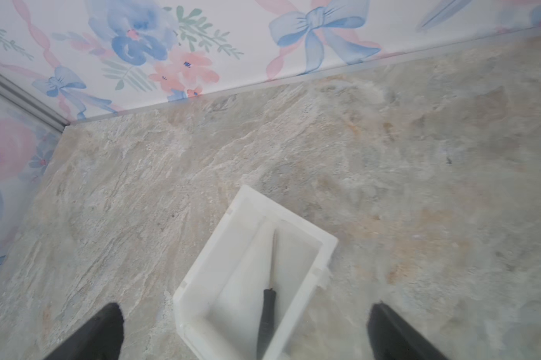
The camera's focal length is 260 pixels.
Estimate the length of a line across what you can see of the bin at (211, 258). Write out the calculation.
True span ≈ 12.3 cm
Edge pixels: (192, 265), (296, 326)
Span in pixels = √((296 − 192)² + (326 − 265)²) = 121 px
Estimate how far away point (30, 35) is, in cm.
47.6
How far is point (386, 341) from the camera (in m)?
0.084
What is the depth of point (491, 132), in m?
0.309
